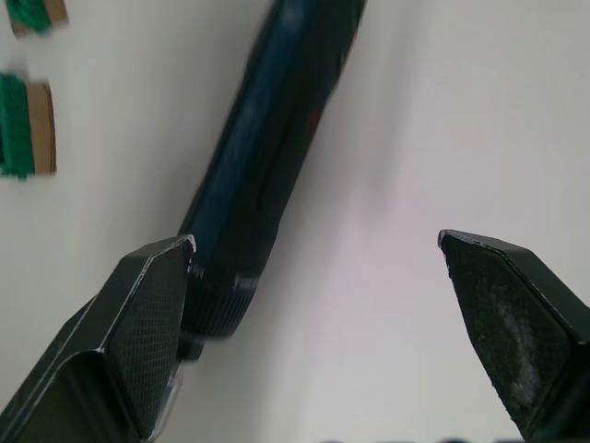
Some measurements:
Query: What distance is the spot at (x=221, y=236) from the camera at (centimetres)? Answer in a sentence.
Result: In this image, the depth of the spot at (x=221, y=236) is roughly 12.8cm.
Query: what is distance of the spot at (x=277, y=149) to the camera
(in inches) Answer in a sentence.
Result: The depth of the spot at (x=277, y=149) is 5.1in.
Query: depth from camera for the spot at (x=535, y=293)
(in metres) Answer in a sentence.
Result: The camera sees the spot at (x=535, y=293) at a depth of 0.065m.
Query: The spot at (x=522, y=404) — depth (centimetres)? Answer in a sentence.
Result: The spot at (x=522, y=404) is at a depth of 6.9cm.
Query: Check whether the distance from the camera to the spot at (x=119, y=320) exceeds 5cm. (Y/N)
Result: Y
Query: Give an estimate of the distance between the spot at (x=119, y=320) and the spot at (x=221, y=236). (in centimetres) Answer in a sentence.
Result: The straight-line distance between the spot at (x=119, y=320) and the spot at (x=221, y=236) is 6.8cm.
